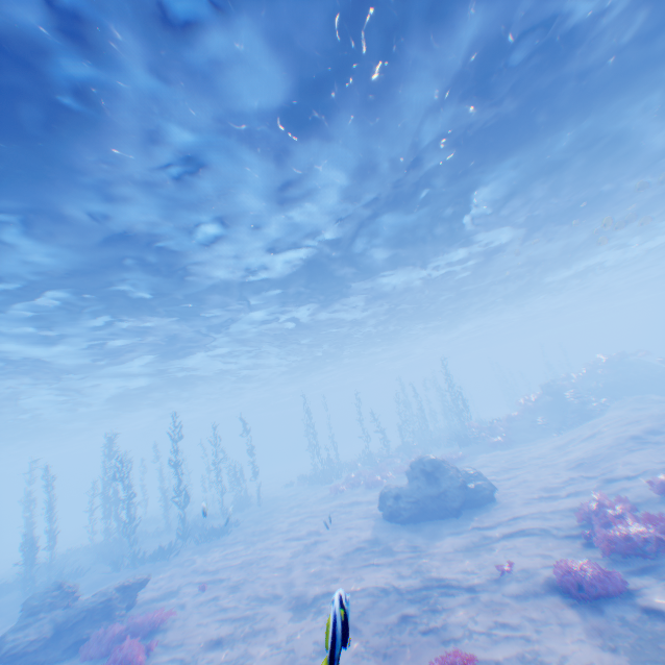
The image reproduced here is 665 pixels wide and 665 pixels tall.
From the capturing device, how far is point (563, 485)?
1323cm

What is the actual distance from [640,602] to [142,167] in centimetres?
1516

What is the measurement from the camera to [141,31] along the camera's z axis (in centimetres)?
651

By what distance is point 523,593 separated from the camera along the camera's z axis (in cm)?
757

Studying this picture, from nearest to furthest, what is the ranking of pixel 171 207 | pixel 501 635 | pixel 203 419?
1. pixel 501 635
2. pixel 171 207
3. pixel 203 419

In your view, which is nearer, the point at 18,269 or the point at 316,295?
the point at 18,269

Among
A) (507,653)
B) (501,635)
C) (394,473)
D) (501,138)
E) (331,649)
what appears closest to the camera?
(331,649)

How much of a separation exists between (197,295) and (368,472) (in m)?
19.9

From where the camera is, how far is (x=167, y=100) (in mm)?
7843

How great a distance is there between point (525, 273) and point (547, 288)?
965cm

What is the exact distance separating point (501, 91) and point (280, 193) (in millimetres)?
7469

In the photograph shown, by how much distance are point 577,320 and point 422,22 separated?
80748 mm

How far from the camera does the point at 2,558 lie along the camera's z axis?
3605 centimetres

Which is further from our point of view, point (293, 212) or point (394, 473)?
point (394, 473)

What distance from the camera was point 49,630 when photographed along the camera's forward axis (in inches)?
414

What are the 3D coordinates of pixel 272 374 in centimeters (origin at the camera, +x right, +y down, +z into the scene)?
(-776, 546, 4329)

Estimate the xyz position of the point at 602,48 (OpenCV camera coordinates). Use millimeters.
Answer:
(7656, -8040, 9432)

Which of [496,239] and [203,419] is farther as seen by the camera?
[203,419]

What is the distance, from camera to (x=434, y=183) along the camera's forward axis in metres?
13.4

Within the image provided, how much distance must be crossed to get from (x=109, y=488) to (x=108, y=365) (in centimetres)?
870

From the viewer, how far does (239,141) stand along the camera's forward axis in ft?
30.7

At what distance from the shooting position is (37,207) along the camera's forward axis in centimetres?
978

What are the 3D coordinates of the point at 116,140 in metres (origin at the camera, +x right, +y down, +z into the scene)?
(-5.47, -4.87, 8.45)
